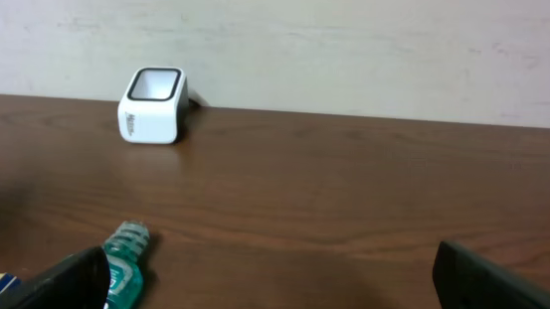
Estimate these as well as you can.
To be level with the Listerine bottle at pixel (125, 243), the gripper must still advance 15.3 cm.
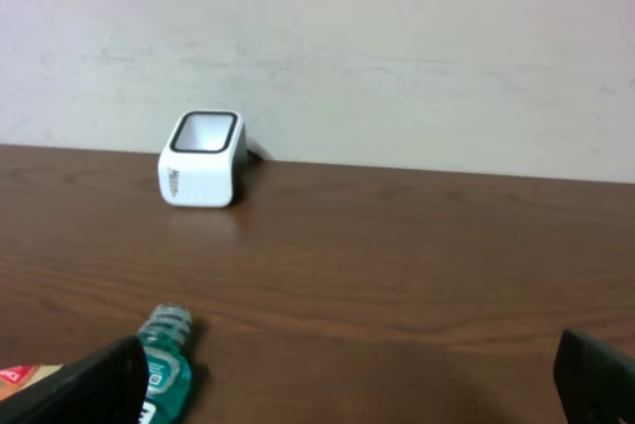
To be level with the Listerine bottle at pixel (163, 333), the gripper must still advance 15.1 cm.
